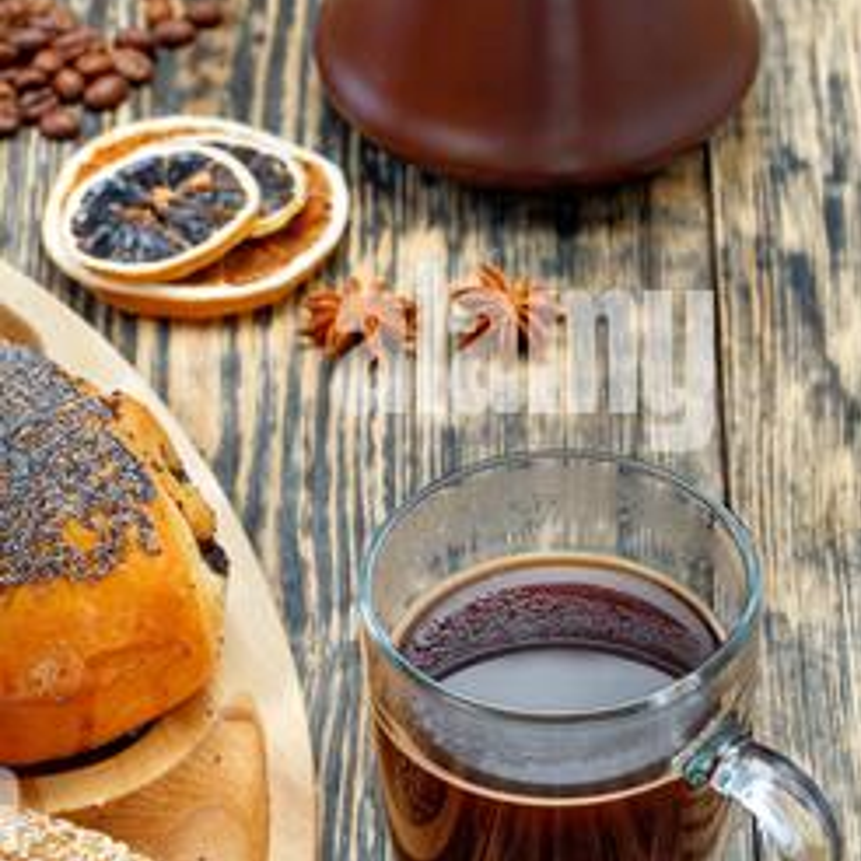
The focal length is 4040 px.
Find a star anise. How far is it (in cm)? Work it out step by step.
Location: (505, 313)
Edges: (453, 299), (554, 323)
Size in the image = sqrt((554 - 453)**2 + (323 - 299)**2) = 104 px
Physical size ~ 2.6 cm
Distance from the camera = focal length * physical size / size in the image = 4040 * 2.6 / 104 = 101.0 cm
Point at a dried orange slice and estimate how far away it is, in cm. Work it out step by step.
Location: (239, 264)
Edges: (47, 211), (341, 236)
Size in the image = sqrt((341 - 47)**2 + (236 - 211)**2) = 295 px
Physical size ~ 7.3 cm
Distance from the camera = focal length * physical size / size in the image = 4040 * 7.3 / 295 = 100.0 cm
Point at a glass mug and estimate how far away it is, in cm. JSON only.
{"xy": [579, 747], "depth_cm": 76.9}
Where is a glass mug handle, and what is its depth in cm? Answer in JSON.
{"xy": [782, 834], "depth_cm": 76.8}
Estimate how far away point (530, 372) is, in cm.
98.4
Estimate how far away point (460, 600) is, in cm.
82.2
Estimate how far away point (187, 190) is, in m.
1.012
